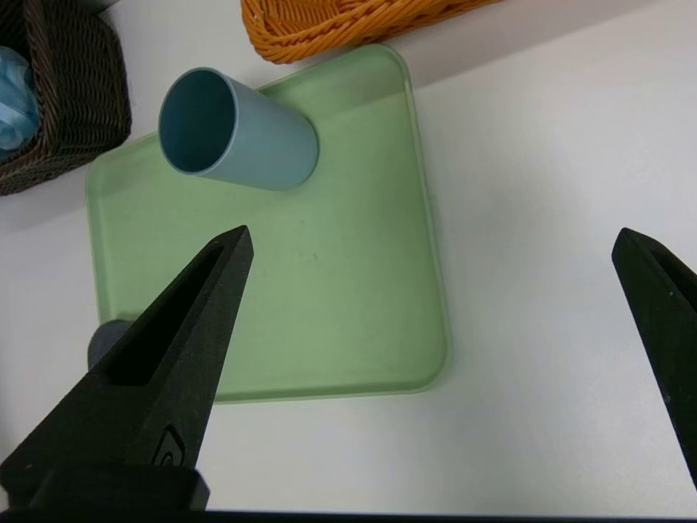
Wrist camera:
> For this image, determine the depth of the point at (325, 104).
398 mm from the camera.
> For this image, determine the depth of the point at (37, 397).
597 mm from the camera.
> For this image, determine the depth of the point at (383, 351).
365 mm from the camera.
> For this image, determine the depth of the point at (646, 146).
280 mm from the camera.
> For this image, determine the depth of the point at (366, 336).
373 mm from the camera.
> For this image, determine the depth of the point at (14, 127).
493 mm from the camera.
